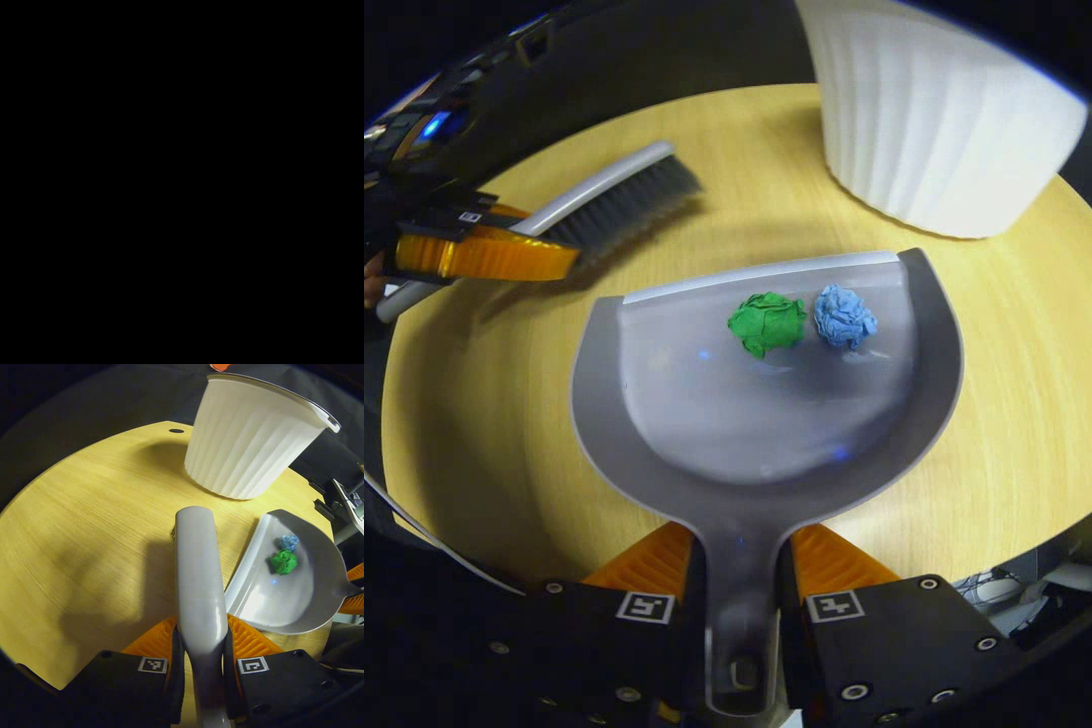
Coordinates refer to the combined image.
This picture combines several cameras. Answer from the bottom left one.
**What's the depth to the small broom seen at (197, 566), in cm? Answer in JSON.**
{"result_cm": 11.3}

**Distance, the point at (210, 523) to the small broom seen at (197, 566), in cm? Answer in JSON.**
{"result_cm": 4.5}

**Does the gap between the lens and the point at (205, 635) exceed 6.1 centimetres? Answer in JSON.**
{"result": true}

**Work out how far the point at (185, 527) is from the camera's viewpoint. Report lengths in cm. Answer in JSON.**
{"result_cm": 12.9}

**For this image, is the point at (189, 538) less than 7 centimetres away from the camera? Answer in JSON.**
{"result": false}

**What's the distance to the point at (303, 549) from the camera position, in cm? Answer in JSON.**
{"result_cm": 23.7}

